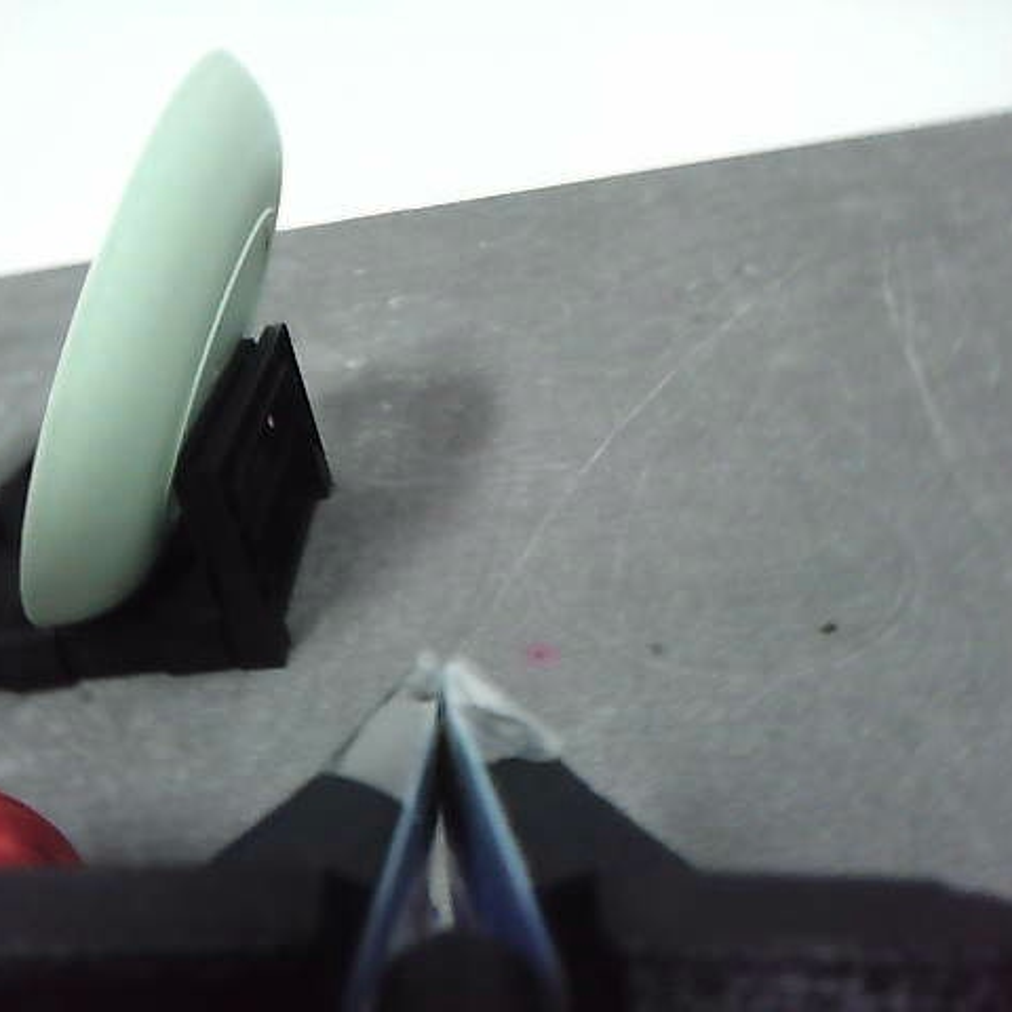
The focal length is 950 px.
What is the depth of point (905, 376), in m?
0.414
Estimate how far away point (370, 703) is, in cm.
30.8
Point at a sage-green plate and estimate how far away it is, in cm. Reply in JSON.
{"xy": [169, 294], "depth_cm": 24.8}
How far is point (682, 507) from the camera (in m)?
0.364
